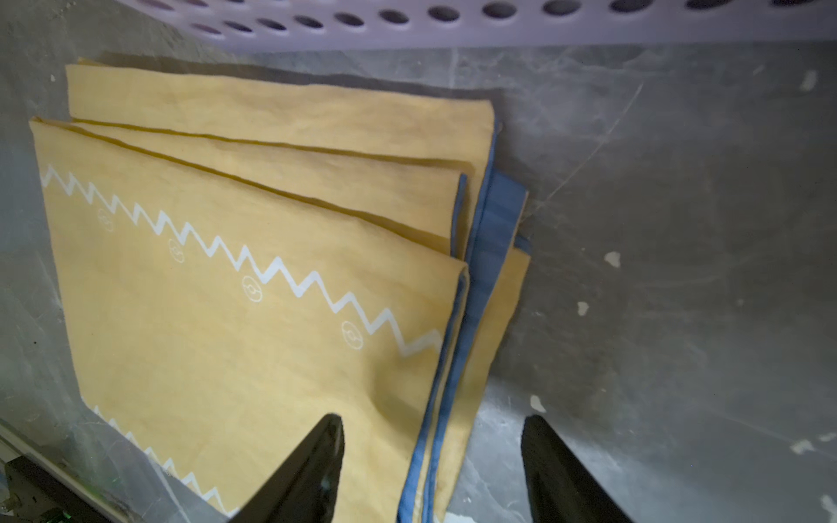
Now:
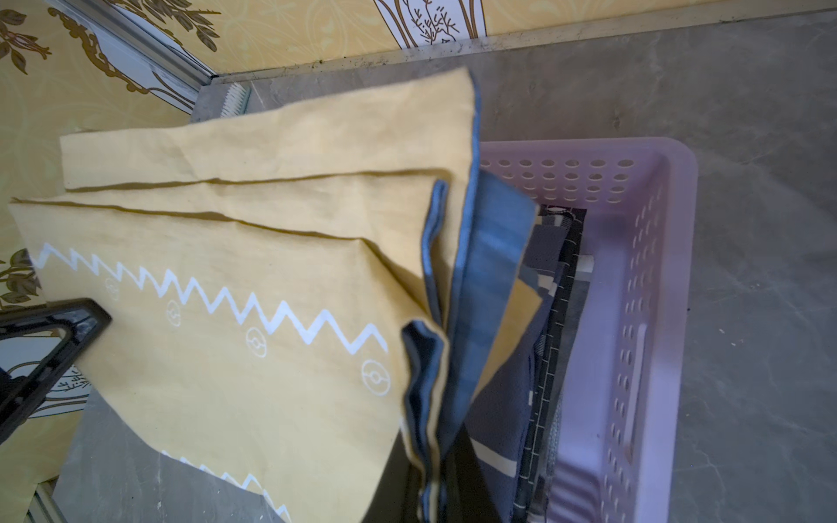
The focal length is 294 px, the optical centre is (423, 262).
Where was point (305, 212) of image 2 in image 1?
moved
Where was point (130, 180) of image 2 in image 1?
moved
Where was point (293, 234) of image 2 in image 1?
moved
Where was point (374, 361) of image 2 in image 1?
moved
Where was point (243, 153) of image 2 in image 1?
moved
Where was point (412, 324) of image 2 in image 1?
moved
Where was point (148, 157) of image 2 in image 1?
moved
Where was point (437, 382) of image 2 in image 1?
moved
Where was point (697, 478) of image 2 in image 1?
out of view
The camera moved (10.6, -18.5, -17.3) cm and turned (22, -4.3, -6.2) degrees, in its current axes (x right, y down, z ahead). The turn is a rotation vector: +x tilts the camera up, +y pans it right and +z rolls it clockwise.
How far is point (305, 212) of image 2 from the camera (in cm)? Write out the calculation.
Same point in image 1: it moved, so can't triangulate
Depth: about 9.8 cm
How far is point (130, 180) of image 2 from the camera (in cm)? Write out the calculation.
Same point in image 1: it moved, so can't triangulate
Depth: about 13.1 cm
